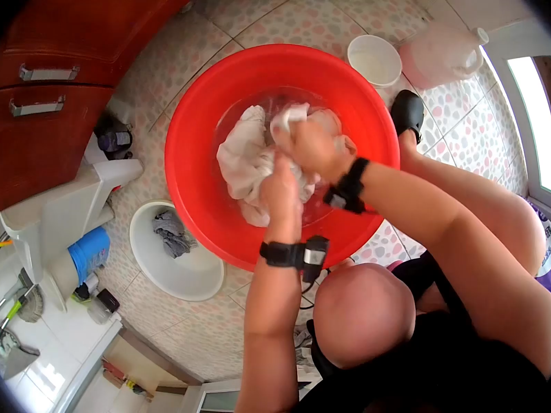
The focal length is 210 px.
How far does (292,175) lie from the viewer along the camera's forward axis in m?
0.309

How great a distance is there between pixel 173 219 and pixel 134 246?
6.72 inches

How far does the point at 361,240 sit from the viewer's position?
0.421 m

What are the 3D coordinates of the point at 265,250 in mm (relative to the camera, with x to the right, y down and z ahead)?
(-14, 64, 301)

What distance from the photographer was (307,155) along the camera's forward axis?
0.998 feet

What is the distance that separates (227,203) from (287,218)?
0.258 meters

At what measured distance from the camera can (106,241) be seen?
0.738 m

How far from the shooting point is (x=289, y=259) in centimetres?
29.3

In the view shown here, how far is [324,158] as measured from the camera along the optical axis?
29.8cm

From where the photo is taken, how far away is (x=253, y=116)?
0.449 meters

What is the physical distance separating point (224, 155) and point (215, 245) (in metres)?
0.204

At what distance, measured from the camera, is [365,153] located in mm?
421

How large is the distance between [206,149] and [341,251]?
1.260 feet

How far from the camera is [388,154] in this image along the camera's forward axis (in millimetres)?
357

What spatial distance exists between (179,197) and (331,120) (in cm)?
37.7

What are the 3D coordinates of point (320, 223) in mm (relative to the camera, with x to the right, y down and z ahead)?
(113, 44, 530)

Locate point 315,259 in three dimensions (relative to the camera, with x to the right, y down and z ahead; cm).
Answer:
(5.7, 7.6, 29.2)

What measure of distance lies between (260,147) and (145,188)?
45.6 cm
